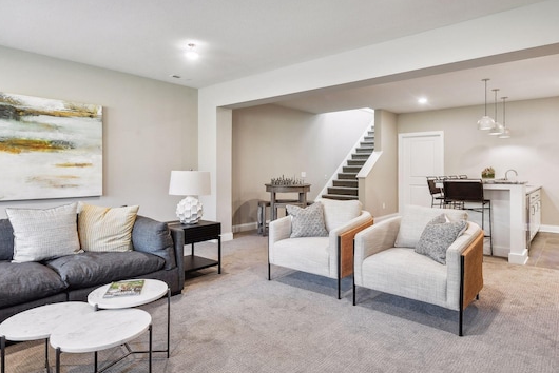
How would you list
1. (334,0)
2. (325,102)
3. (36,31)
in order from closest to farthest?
1. (334,0)
2. (36,31)
3. (325,102)

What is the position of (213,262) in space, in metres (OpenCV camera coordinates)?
(-0.74, 0.85, 4.09)

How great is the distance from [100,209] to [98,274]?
0.82 meters

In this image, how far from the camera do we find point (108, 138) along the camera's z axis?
4.95m

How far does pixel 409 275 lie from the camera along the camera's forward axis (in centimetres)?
278

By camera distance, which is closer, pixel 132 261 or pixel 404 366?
pixel 404 366

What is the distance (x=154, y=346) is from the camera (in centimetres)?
243

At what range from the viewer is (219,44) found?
155 inches

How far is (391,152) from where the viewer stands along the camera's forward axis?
833cm

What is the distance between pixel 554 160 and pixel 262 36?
6.11 m

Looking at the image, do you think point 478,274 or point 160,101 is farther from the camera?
point 160,101

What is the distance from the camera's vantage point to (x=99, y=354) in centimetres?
237

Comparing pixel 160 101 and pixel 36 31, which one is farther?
pixel 160 101

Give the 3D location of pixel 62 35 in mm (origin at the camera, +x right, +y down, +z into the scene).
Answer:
(-2212, -1550, 3718)

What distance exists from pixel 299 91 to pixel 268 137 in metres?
2.67

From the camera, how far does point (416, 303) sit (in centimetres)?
317

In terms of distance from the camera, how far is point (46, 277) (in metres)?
2.67

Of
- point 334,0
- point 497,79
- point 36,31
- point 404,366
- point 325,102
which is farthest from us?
point 325,102

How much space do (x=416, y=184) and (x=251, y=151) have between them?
3.97 metres

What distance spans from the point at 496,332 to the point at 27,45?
5.28 meters

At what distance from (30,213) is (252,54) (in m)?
2.77

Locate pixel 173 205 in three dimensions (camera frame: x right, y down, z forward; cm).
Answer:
(-166, 30, 572)

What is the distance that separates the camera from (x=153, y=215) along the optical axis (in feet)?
18.0
